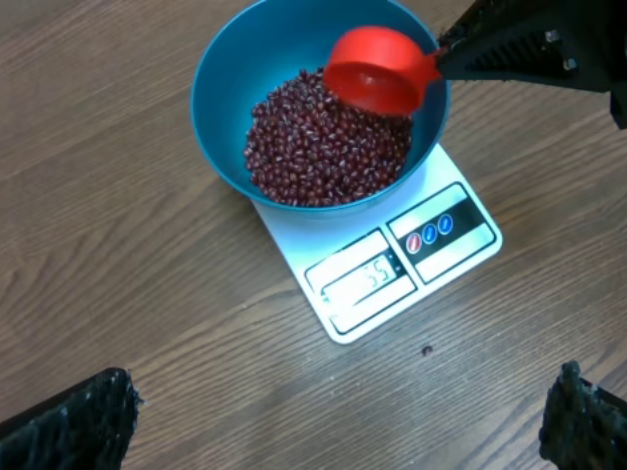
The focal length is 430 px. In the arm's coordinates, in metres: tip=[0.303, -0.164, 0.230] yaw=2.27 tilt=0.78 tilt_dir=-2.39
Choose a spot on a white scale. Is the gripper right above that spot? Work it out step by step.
White scale: pixel (373, 258)
Spot straight below the gripper: (360, 387)
Error right in the picture ~ 0.011 m
Error up in the picture ~ 0.093 m
Picture right, in the arm's axes = (cos(yaw), sin(yaw)) = (cos(2.27), sin(2.27)) = (-0.644, 0.765)
Picture up, in the arm's axes = (-sin(yaw), cos(yaw)) = (-0.765, -0.644)
Move = error right * picture right + error up * picture up = 0.011 * (-0.644, 0.765) + 0.093 * (-0.765, -0.644) = (-0.078, -0.051) m
New position = tip + move = (0.303, -0.164) + (-0.078, -0.051) = (0.225, -0.215) m
Length of the move = sqrt((-0.078)**2 + (-0.051)**2) = 0.093 m
Lined up (within 0.02 m)? 0.093 >= 0.02, so no
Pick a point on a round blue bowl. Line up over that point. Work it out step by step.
Round blue bowl: pixel (278, 39)
Spot straight below the gripper: (360, 387)
Error right in the picture ~ -0.059 m
Error up in the picture ~ 0.247 m
Picture right, in the arm's axes = (cos(yaw), sin(yaw)) = (cos(2.27), sin(2.27)) = (-0.644, 0.765)
Picture up, in the arm's axes = (-sin(yaw), cos(yaw)) = (-0.765, -0.644)
Move = error right * picture right + error up * picture up = -0.059 * (-0.644, 0.765) + 0.247 * (-0.765, -0.644) = (-0.151, -0.204) m
New position = tip + move = (0.303, -0.164) + (-0.151, -0.204) = (0.152, -0.368) m
Length of the move = sqrt((-0.151)**2 + (-0.204)**2) = 0.254 m
Already lined up (within 0.02 m)? 0.254 >= 0.02, so no
